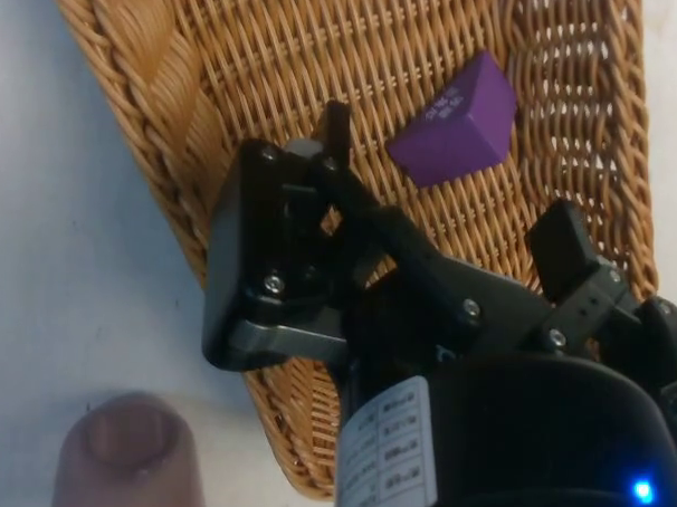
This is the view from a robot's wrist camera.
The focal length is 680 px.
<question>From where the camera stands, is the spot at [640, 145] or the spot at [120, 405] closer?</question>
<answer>the spot at [640, 145]</answer>
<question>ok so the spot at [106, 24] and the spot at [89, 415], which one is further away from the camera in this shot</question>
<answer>the spot at [89, 415]</answer>
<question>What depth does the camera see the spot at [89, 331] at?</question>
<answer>318 mm</answer>
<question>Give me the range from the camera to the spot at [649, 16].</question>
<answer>322 mm</answer>
